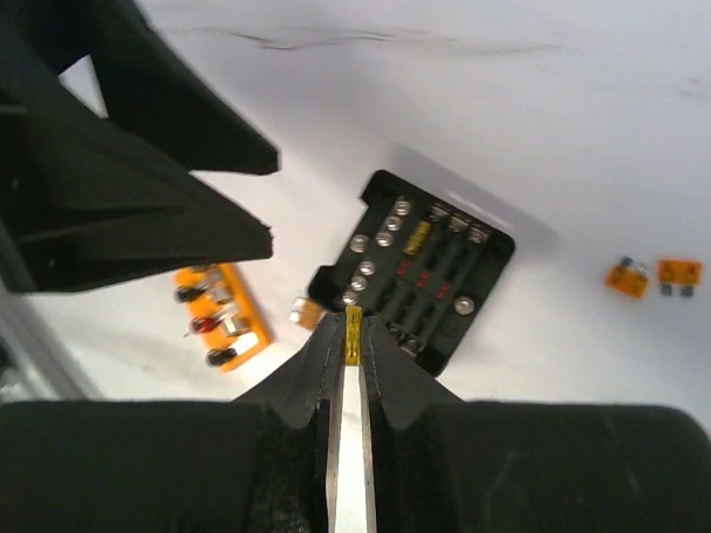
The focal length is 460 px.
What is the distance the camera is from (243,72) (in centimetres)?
32.5

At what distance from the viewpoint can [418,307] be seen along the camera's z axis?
25.0 cm

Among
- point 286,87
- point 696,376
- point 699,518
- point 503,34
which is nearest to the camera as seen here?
point 699,518

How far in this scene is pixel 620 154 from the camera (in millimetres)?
250

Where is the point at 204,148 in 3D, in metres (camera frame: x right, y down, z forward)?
(-0.071, -0.056, 0.217)

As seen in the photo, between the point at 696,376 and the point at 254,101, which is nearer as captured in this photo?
the point at 696,376

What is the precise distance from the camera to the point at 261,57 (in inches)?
12.63

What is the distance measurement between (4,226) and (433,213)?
186mm

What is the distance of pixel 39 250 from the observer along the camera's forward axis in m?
0.151

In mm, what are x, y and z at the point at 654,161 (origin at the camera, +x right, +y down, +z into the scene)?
(161, -57, 244)

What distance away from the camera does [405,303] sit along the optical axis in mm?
253

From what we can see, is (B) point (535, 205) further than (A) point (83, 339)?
No

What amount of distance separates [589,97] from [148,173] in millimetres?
236

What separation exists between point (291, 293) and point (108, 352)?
6.17 inches

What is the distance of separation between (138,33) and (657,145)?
259 millimetres

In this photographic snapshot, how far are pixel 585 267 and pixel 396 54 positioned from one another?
0.173 metres

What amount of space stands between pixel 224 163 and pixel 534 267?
0.576 feet

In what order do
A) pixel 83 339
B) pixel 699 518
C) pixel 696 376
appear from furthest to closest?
pixel 83 339 > pixel 696 376 > pixel 699 518

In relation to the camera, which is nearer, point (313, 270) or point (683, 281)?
point (683, 281)

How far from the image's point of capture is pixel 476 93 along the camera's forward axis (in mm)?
275

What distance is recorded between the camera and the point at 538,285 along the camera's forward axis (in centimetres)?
25.7

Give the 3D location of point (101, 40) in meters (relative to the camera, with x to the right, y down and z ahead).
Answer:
(-0.103, -0.092, 0.187)

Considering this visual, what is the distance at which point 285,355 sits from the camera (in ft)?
0.977
